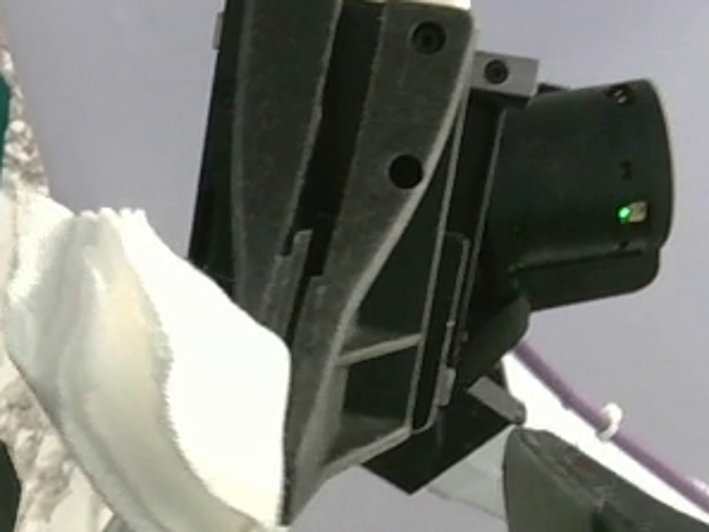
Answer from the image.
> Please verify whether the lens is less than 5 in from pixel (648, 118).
no
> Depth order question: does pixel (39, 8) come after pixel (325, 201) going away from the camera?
yes
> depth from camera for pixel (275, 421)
5.8 in
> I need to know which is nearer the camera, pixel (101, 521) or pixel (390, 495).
pixel (101, 521)
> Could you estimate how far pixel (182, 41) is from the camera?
29.2 in
